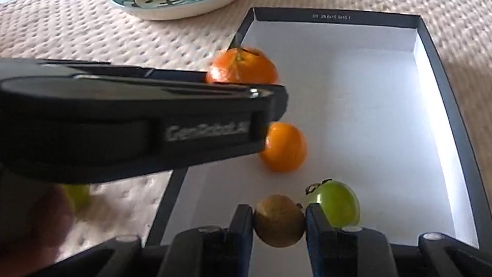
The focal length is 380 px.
Operator: Is it false that the small brown round fruit at x=277, y=218 is closer to the camera than the orange at x=285, y=144?
Robot: no
Operator: Suppose a haze effect is added that grows stronger toward the bottom of the picture; which of the orange at x=285, y=144 or the small brown round fruit at x=277, y=218 looks hazier?
Robot: the small brown round fruit
